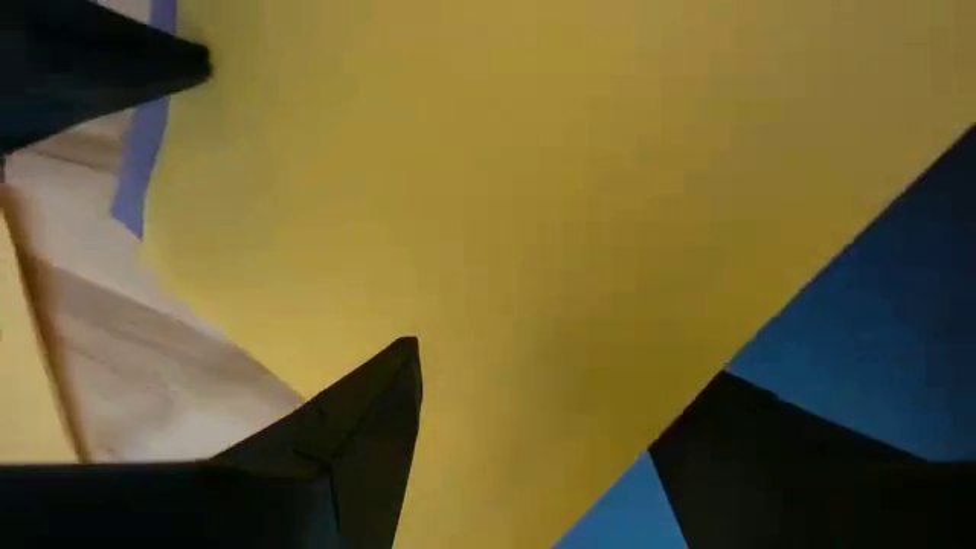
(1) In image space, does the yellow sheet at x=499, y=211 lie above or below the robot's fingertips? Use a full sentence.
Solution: The yellow sheet at x=499, y=211 appears above the robot's fingertips in the 2D image.
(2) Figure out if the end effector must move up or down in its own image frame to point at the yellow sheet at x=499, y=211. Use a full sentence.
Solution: To point straight at the yellow sheet at x=499, y=211, the robot's hand shifts in its camera picture up.
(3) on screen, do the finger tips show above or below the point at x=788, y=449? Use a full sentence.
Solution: The finger tips appear above the point at x=788, y=449 in the photo.
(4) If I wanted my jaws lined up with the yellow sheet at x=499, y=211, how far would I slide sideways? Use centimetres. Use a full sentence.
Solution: The horizontal offset in the image from the tool tip to the yellow sheet at x=499, y=211 is 0.8 cm to the left.
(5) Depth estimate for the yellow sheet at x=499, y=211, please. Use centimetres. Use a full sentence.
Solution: The yellow sheet at x=499, y=211 sits 14.8 cm from the camera.
